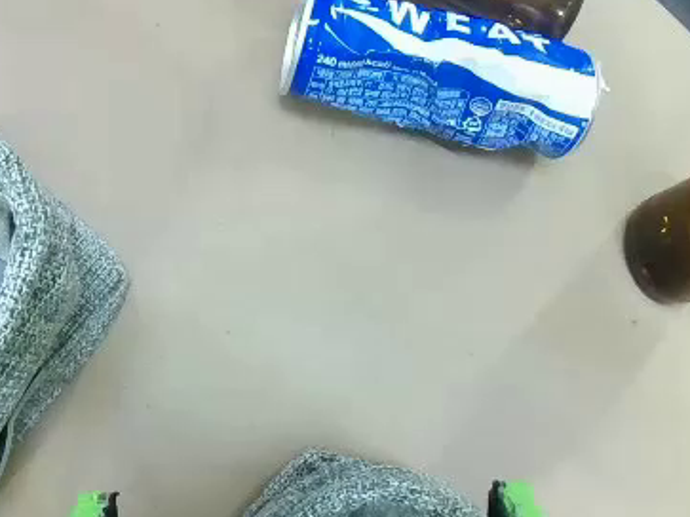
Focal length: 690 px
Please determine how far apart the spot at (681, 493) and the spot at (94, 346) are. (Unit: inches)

11.0 inches.

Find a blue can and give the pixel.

(443, 65)

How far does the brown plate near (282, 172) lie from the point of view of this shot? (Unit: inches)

I can't tell, because I don't see any brown plate.

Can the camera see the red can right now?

No.

